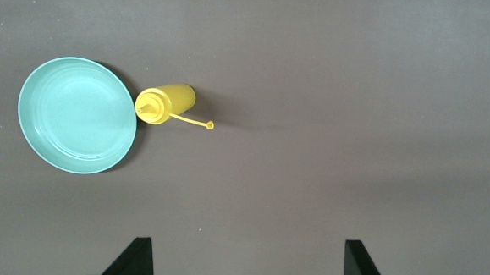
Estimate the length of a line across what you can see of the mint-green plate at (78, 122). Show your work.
Actual size ≈ 19.7 cm
Edges: (77, 57), (77, 173)
Size in the image = 173 - 57 = 116 px
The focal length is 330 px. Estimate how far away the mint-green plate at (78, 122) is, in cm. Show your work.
Depth = focal length × actual size / size in the image = 330 × 19.7 / 116 = 56.0 cm
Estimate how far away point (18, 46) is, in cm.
54.9
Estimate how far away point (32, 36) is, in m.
0.545
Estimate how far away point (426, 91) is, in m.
0.555
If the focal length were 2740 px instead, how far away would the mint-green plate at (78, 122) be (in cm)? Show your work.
Depth = focal length × actual size / size in the image = 2740 × 19.7 / 116 = 465.3 cm
